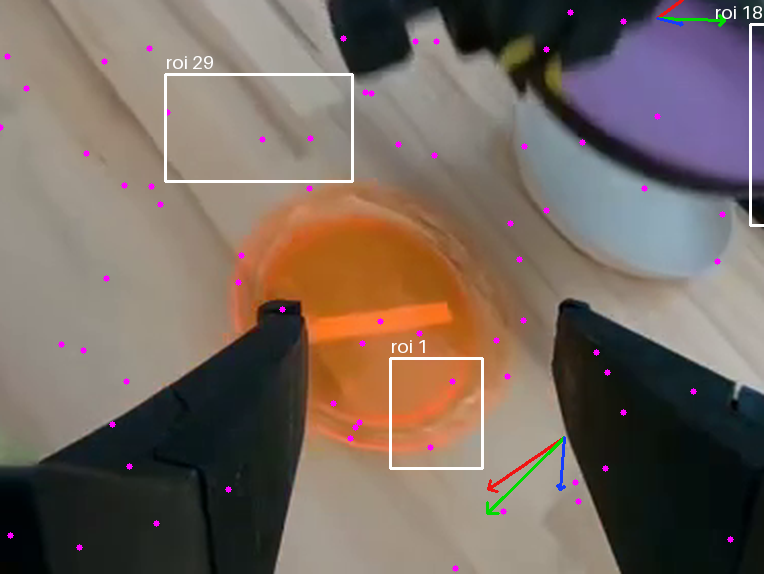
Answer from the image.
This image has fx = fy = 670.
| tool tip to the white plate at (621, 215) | 42 centimeters |
